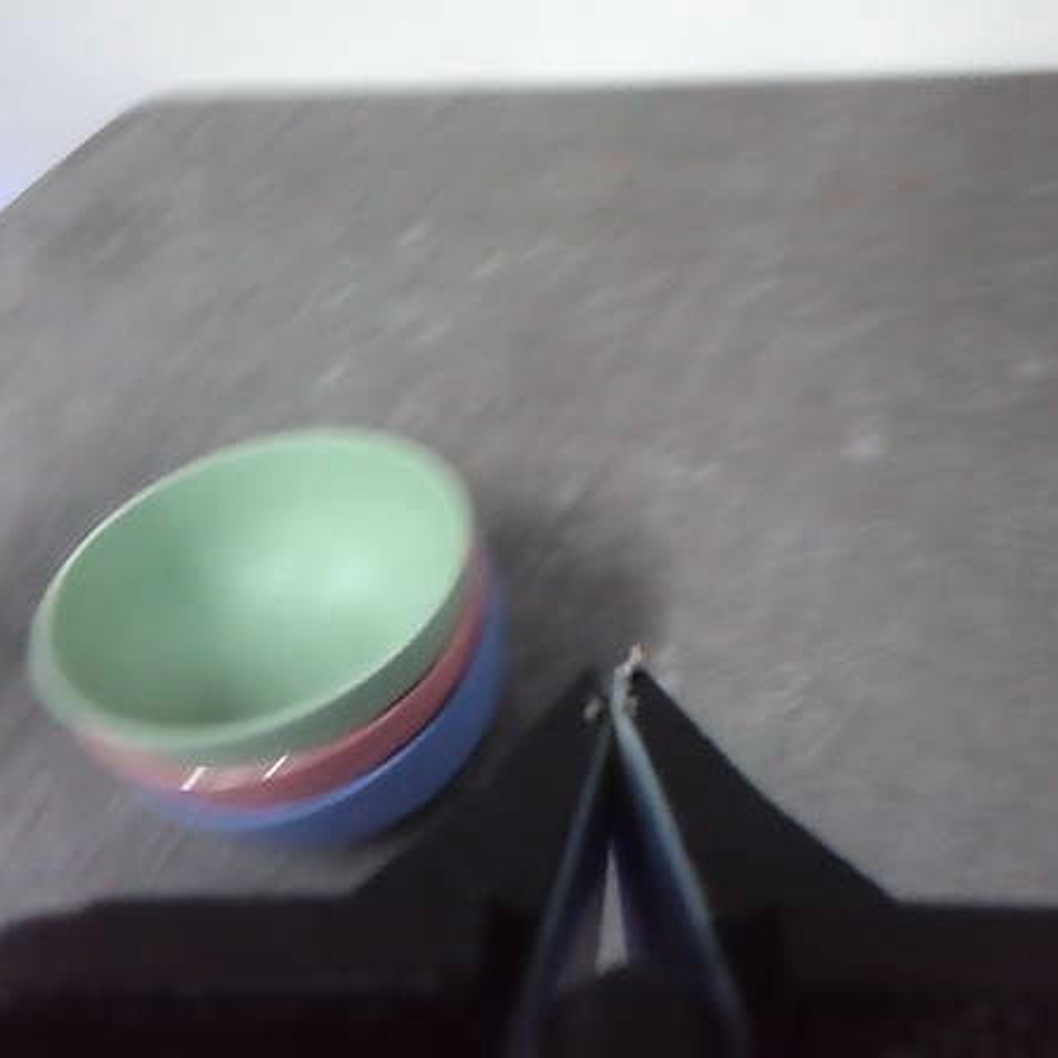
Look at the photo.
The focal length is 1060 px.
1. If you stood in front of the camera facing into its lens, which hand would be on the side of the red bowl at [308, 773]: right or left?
right
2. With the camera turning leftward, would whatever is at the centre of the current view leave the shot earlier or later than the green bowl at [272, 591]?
earlier
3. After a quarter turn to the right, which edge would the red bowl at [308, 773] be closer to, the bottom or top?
top
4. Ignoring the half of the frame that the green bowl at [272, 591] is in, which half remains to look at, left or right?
right
